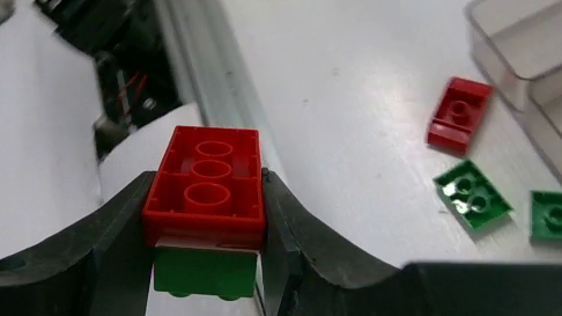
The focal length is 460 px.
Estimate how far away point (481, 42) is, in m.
0.348
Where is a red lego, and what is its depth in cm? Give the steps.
Location: (206, 200)
Opposite edges: (153, 185), (261, 189)
Apparent size = √((261 − 153)² + (189 − 185)²) = 108 px
Actual size ≈ 3.0 cm
Depth = focal length × actual size ÷ apparent size = 460 × 3.0 ÷ 108 = 12.8 cm
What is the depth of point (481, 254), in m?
0.333
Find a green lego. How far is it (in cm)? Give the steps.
Location: (465, 189)
Opposite edges: (449, 170), (492, 222)
Apparent size = √((492 − 449)² + (222 − 170)²) = 67 px
Actual size ≈ 4.7 cm
Depth = focal length × actual size ÷ apparent size = 460 × 4.7 ÷ 67 = 32.3 cm
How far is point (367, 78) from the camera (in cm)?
42.8
